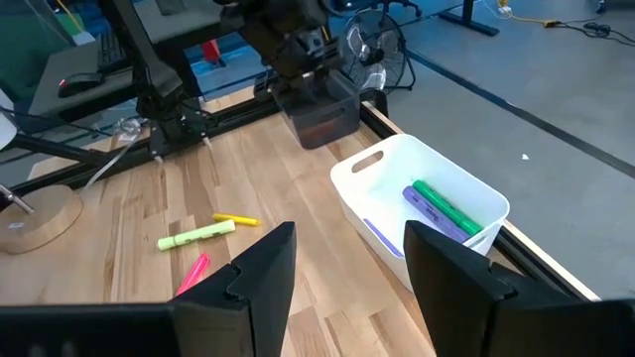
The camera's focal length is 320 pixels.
From the camera's view, to catch the purple marker at pixel (418, 198) before it topples sideways into the green marker at pixel (219, 228), put the support on its right or left side?
A) right
B) left
B
With the origin at the green marker at pixel (219, 228) and x increasing to the left in the image, is the purple marker at pixel (418, 198)'s x coordinate negative or positive?
A) positive
B) negative
B
